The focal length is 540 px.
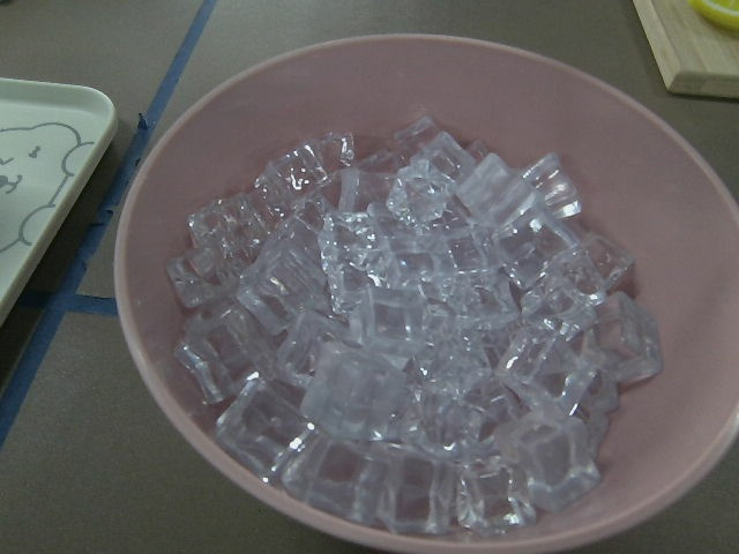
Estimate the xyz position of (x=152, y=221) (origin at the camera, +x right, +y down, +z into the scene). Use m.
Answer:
(-0.073, -0.020, 0.180)

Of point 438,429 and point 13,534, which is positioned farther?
point 13,534

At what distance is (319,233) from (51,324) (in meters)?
0.141

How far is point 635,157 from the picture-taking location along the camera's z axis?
215 mm

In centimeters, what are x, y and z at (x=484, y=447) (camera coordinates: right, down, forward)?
(3.8, 5.6, 17.9)

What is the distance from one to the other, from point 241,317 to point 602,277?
141 mm

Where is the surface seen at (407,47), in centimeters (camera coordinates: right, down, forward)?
(1.6, -10.0, 23.1)

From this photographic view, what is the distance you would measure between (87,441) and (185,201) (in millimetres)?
112

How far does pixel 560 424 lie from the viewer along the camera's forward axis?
0.177 meters

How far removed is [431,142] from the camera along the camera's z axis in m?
0.240

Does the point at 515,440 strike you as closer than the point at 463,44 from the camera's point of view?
Yes

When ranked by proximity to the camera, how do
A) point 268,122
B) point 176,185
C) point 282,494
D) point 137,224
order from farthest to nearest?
point 268,122, point 176,185, point 137,224, point 282,494

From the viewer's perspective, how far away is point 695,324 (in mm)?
190

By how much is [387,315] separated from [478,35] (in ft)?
0.984

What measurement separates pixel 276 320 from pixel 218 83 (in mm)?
232

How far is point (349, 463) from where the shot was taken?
0.163 metres

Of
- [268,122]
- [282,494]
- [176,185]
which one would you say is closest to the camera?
[282,494]

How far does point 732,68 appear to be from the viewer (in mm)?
365

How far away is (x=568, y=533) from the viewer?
12.6cm

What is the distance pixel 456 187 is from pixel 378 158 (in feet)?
0.147

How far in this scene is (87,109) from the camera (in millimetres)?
335

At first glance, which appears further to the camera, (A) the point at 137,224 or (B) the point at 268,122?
(B) the point at 268,122

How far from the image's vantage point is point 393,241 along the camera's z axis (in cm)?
21.1
